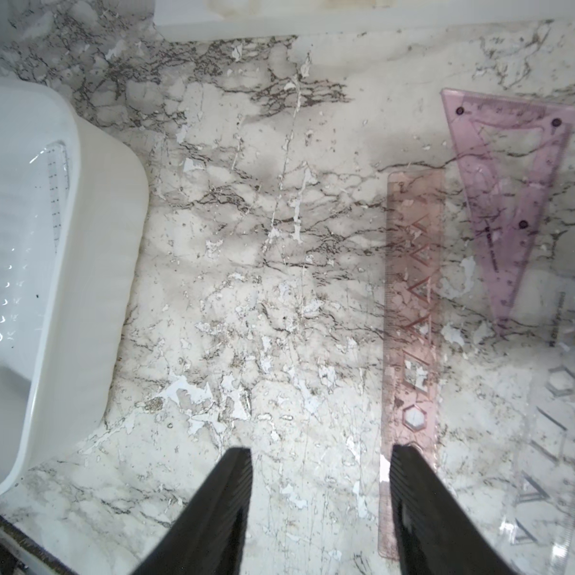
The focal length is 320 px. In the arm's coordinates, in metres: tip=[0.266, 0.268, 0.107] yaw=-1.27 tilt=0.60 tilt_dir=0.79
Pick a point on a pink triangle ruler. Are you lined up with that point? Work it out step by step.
Pink triangle ruler: at (506, 226)
Going straight down, the gripper lands at: (366, 386)
Gap right in the image: about 0.075 m
Gap up in the image: about 0.086 m
Image right, in the arm's axes = (cos(yaw), sin(yaw)) = (cos(-1.27), sin(-1.27)) = (0.296, -0.955)
Image up, in the arm's axes = (-sin(yaw), cos(yaw)) = (0.955, 0.296)
Move = gap right * image right + gap up * image up = 0.075 * (0.296, -0.955) + 0.086 * (0.955, 0.296) = (0.104, -0.046) m
Target = tip + move = (0.266, 0.268) + (0.104, -0.046) = (0.370, 0.222) m
Length of the move = sqrt(0.104^2 + (-0.046)^2) = 0.114 m
Lined up (within 0.02 m)? 0.114 >= 0.02, so no
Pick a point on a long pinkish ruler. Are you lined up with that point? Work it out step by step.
Long pinkish ruler: at (413, 188)
Going straight down, the gripper lands at: (366, 386)
Gap right in the image: about 0.028 m
Gap up in the image: about 0.108 m
Image right, in the arm's axes = (cos(yaw), sin(yaw)) = (cos(-1.27), sin(-1.27)) = (0.296, -0.955)
Image up, in the arm's axes = (-sin(yaw), cos(yaw)) = (0.955, 0.296)
Move = gap right * image right + gap up * image up = 0.028 * (0.296, -0.955) + 0.108 * (0.955, 0.296) = (0.111, 0.005) m
Target = tip + move = (0.266, 0.268) + (0.111, 0.005) = (0.377, 0.273) m
Length of the move = sqrt(0.111^2 + 0.005^2) = 0.111 m
Lined up (within 0.02 m)? 0.111 >= 0.02, so no
